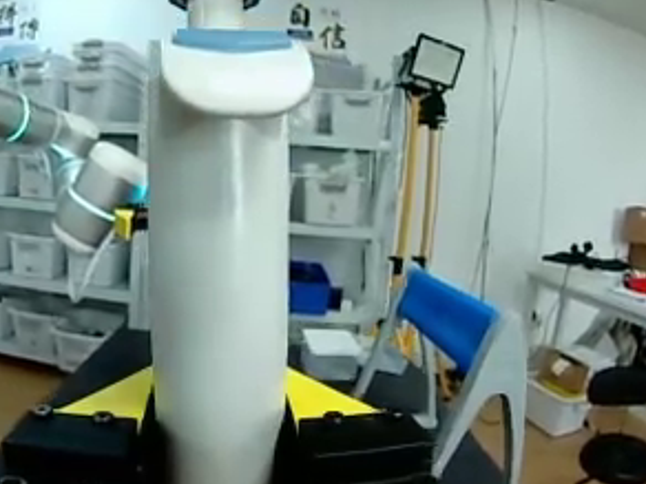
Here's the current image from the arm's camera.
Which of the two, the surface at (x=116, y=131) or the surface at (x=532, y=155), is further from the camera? The surface at (x=532, y=155).
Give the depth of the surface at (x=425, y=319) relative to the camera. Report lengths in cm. Approximately 59cm.
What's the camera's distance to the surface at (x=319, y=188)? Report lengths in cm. Approximately 214cm.
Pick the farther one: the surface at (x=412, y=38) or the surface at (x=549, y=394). The surface at (x=412, y=38).
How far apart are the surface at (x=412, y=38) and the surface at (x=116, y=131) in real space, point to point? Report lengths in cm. Approximately 188cm.
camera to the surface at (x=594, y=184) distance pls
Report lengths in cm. Approximately 302cm.
